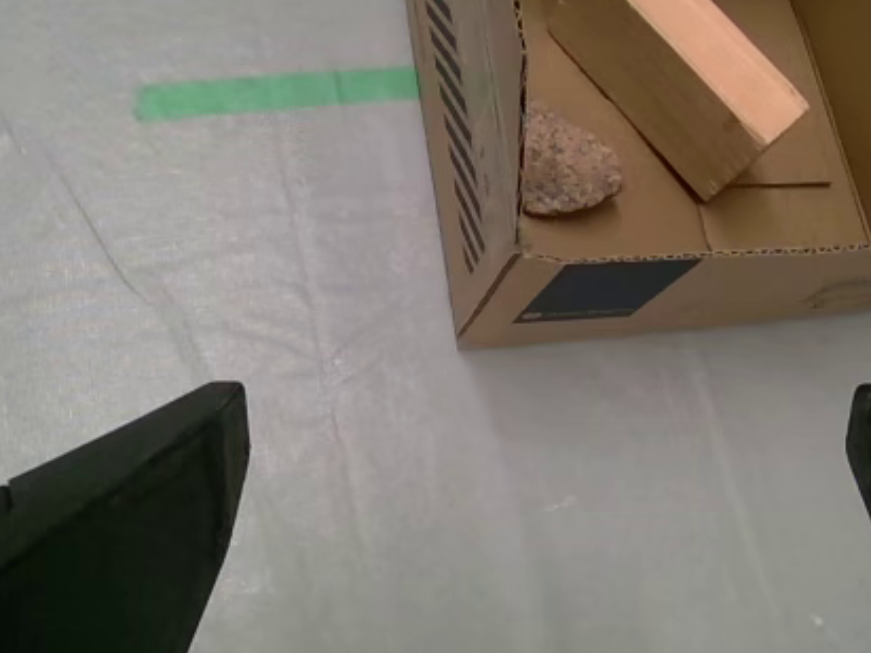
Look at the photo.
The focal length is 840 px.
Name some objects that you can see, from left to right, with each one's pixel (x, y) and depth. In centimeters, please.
- green tape strip: [307, 89], 40.0 cm
- brown rock: [567, 168], 38.0 cm

